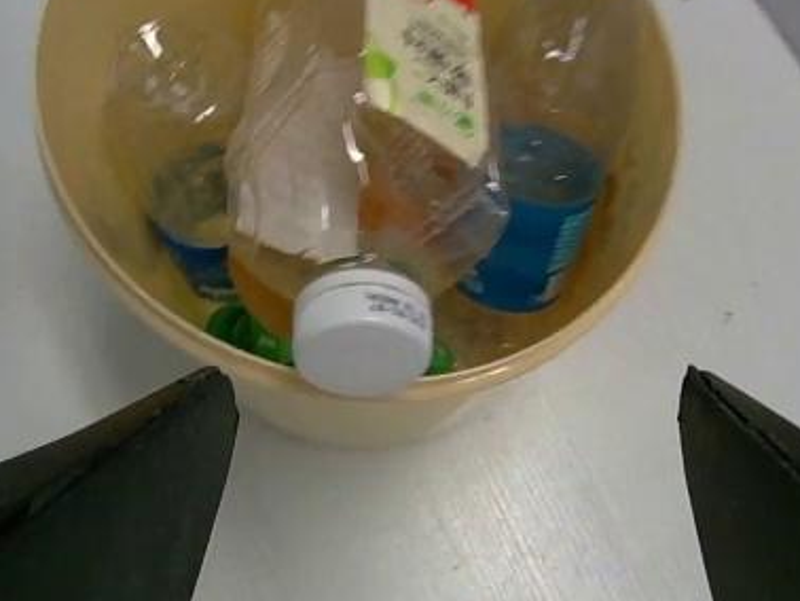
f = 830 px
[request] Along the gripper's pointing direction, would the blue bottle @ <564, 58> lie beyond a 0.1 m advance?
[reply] yes
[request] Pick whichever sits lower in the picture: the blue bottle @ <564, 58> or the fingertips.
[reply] the fingertips
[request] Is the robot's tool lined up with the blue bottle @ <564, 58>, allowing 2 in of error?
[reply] no
